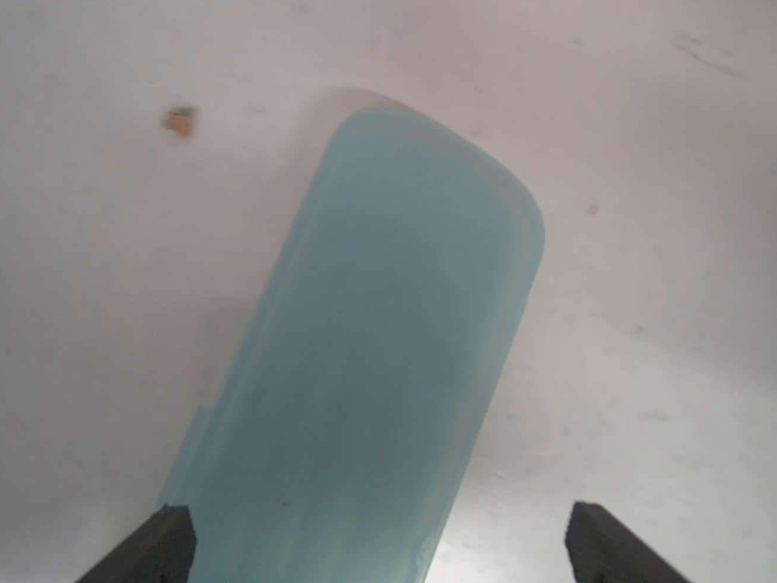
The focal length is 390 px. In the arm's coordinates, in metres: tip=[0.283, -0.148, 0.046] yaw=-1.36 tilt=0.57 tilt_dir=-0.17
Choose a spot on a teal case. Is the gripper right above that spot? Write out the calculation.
Teal case: pixel (321, 464)
Spot straight below the gripper: (340, 469)
Offset right in the image ≈ -0.006 m
Offset up in the image ≈ 0.002 m
Image right, in the arm's axes = (cos(yaw), sin(yaw)) = (cos(-1.36), sin(-1.36)) = (0.209, -0.978)
Image up, in the arm's axes = (-sin(yaw), cos(yaw)) = (0.978, 0.209)
Move = offset right * image right + offset up * image up = -0.006 * (0.209, -0.978) + 0.002 * (0.978, 0.209) = (0.001, 0.006) m
New position = tip + move = (0.283, -0.148) + (0.001, 0.006) = (0.284, -0.142) m
Length of the move = sqrt(0.001^2 + 0.006^2) = 0.006 m
Lined up (within 0.02 m)? 0.006 < 0.02, so yes
